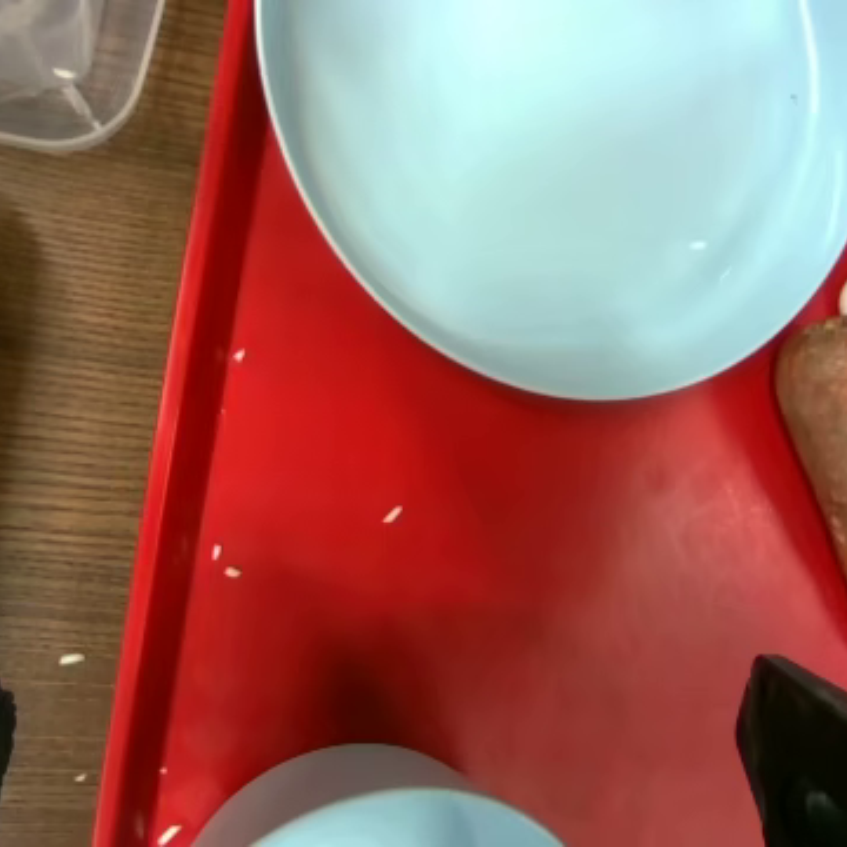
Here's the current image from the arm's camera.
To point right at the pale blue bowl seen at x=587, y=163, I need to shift 6.2 cm to the right and 4.4 cm up.
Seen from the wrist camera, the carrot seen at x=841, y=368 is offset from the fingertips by 13.2 cm to the right.
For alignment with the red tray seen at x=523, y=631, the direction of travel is right.
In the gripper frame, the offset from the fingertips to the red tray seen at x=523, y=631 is 4.5 cm to the right, 8.3 cm down and 10.7 cm forward.
